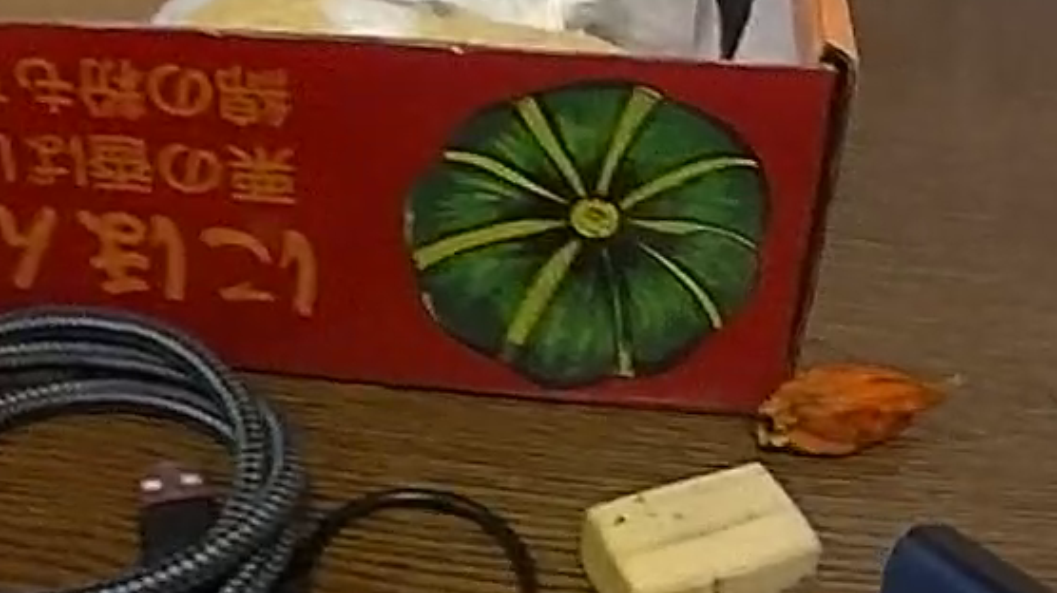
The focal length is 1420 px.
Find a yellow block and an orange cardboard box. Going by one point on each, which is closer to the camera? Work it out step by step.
Yellow block: pixel (713, 548), depth ≈ 20.6 cm
Orange cardboard box: pixel (514, 221), depth ≈ 23.4 cm
Compare the depths: 20.6 < 23.4
Closer to the camera: yellow block
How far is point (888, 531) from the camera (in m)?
0.225
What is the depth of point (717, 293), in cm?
23.6
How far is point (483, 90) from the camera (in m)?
0.221
